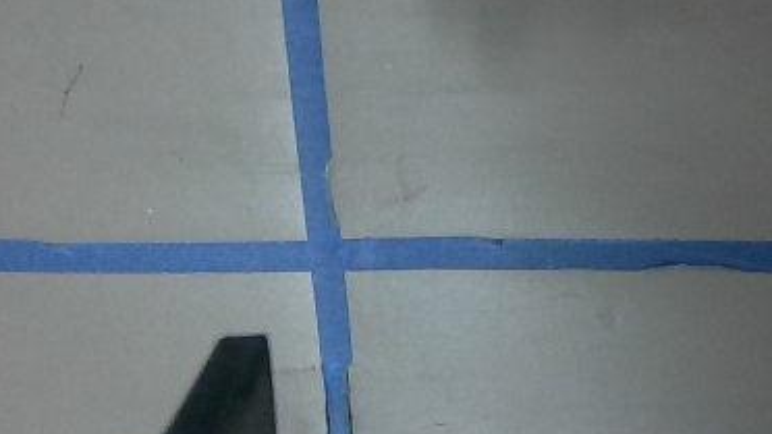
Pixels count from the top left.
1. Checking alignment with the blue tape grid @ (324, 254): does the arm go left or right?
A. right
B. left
B. left
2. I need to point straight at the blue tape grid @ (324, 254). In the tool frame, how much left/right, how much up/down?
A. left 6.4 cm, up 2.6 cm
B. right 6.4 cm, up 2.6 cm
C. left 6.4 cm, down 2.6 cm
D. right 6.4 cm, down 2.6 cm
C. left 6.4 cm, down 2.6 cm
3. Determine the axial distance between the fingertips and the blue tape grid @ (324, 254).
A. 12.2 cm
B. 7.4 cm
A. 12.2 cm
